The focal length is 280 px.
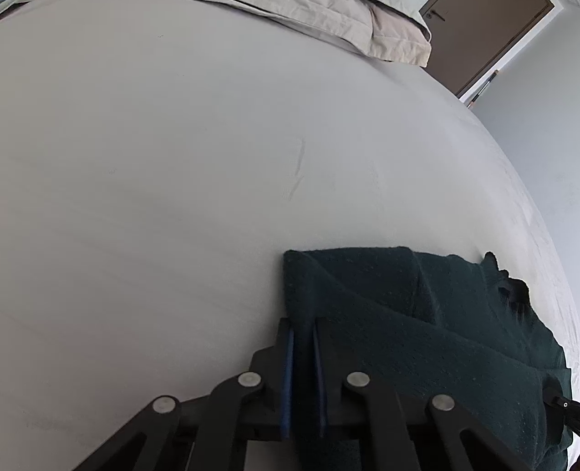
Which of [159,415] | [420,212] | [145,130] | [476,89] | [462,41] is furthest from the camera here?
[476,89]

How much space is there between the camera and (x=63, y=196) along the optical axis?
103mm

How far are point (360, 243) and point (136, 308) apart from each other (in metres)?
0.14

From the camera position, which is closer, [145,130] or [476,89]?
[145,130]

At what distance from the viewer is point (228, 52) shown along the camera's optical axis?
248 mm

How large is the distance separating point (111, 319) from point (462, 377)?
203 millimetres

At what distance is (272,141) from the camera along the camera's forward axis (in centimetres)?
19.1

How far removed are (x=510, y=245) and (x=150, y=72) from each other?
1.709 ft

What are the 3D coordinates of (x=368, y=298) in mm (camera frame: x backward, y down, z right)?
(-147, 35, 44)

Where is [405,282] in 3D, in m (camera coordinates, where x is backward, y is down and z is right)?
(-0.162, 0.029, 0.072)

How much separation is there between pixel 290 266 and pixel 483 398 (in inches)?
6.57

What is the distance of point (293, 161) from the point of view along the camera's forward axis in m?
0.19

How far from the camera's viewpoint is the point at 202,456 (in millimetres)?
45

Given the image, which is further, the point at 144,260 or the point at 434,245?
the point at 434,245

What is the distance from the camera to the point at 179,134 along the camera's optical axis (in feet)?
0.51

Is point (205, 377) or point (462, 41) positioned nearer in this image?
point (205, 377)

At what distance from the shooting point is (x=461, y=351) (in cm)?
15.3

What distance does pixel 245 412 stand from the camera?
6.5 cm

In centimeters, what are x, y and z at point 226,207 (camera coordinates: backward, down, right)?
(-14.5, -1.5, -3.4)

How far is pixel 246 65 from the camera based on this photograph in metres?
0.24

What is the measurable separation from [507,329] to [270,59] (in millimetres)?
387

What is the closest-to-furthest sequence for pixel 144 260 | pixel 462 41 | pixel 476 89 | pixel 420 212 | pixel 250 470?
pixel 250 470, pixel 144 260, pixel 420 212, pixel 462 41, pixel 476 89

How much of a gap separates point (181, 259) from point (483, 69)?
11.104 ft
